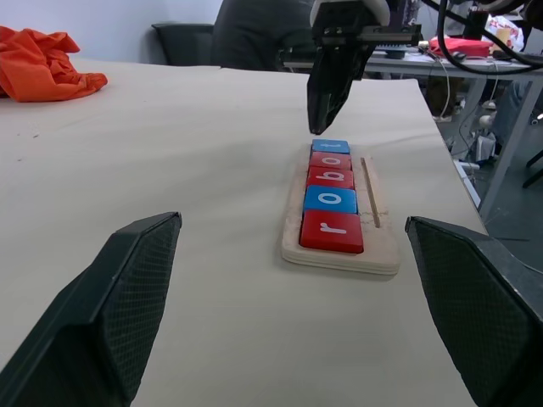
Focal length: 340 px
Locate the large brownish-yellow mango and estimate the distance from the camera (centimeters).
There isn't a large brownish-yellow mango in this view.
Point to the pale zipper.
The camera can't see the pale zipper from here.
How far off is the surface at (x=474, y=221) from whoever took this picture? Reply in plain English.
Estimated at 21.7 cm.
Compared with the surface at (x=234, y=195), is the surface at (x=7, y=92) closer to the camera? Write 1 for yes and 0 for no.
0
